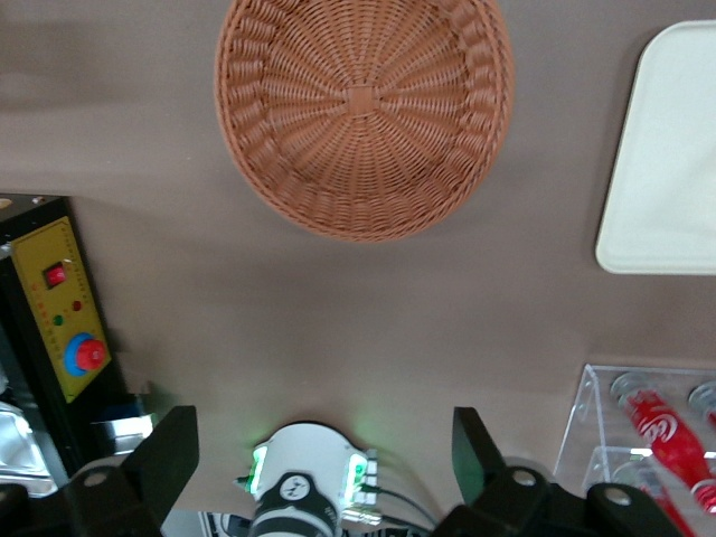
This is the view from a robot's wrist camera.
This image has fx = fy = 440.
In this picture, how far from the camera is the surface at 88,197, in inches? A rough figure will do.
22 inches

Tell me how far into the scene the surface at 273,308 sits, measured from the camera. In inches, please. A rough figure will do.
24 inches

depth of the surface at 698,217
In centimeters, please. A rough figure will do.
50 centimeters

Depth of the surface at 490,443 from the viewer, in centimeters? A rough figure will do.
12 centimeters

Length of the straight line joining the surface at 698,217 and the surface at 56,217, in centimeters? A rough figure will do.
77 centimeters

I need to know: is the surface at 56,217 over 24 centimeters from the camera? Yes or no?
yes

